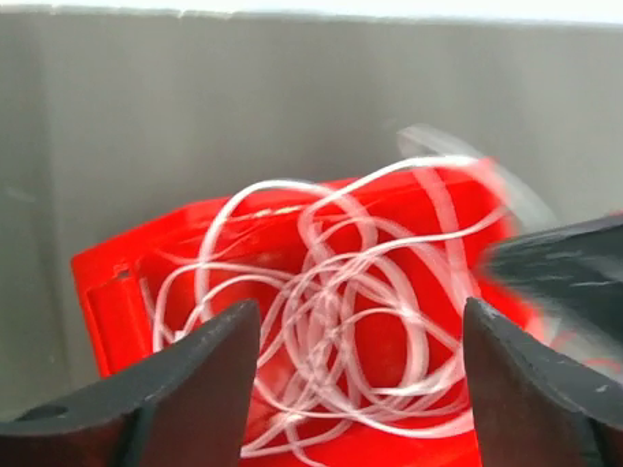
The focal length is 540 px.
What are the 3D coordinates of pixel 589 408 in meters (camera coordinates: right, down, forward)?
(0.039, 0.024, 0.071)

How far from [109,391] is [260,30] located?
0.859ft

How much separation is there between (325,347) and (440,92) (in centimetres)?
18.6

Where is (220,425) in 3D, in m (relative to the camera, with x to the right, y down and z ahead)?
(-0.019, 0.040, 0.113)

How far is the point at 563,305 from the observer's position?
165mm

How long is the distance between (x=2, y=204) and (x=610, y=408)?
24.6 centimetres

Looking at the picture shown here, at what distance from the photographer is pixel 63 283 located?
0.241m

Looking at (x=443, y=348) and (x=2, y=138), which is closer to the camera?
(x=2, y=138)

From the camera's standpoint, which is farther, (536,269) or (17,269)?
(17,269)

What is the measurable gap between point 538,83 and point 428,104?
10.8 cm

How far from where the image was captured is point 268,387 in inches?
10.15

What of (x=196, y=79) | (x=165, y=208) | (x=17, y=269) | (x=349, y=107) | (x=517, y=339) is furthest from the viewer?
(x=349, y=107)

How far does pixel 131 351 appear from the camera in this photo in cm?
20.6

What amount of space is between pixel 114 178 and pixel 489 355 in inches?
7.99

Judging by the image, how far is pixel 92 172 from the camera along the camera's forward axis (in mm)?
256

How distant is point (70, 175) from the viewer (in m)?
0.252

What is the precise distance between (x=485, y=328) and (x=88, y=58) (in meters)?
0.236

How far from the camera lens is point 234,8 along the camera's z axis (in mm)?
305

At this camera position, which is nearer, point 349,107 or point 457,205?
point 457,205

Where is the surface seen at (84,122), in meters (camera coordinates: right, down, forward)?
(-0.107, -0.052, 0.260)

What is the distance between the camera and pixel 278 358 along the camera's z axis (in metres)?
0.263

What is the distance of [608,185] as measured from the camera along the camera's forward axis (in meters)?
0.390

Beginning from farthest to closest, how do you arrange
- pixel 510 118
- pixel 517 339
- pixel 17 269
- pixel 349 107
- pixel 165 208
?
pixel 510 118 > pixel 349 107 > pixel 165 208 > pixel 17 269 > pixel 517 339
